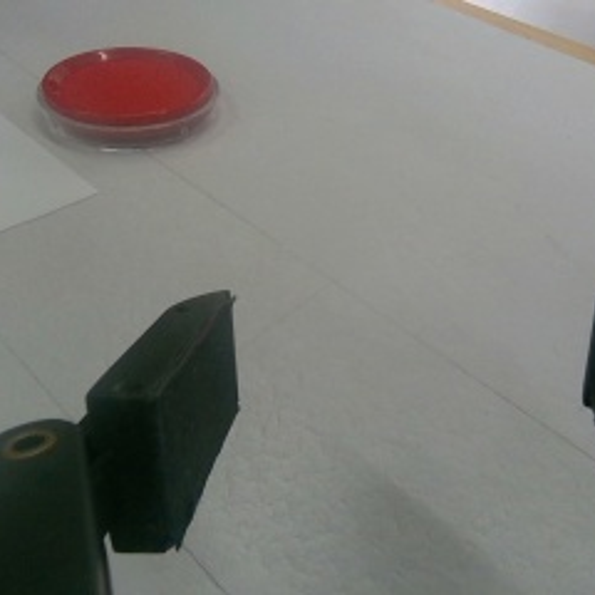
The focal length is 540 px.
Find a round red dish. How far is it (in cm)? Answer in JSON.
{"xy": [125, 95], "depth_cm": 24.7}
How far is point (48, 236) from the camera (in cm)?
19.3
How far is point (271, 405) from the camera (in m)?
0.155
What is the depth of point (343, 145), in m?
0.261
